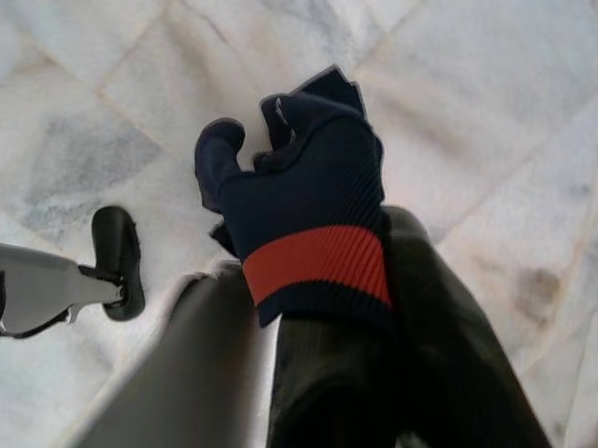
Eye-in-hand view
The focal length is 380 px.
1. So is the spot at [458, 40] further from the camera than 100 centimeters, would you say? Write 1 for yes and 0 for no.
0
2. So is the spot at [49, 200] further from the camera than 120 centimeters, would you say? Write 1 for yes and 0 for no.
0
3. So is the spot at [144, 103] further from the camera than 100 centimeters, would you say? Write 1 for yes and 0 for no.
0
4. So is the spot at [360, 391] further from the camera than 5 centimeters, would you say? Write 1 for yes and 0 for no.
1
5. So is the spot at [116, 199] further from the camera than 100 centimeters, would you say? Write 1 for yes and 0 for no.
0
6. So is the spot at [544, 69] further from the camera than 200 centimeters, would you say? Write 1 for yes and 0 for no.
0
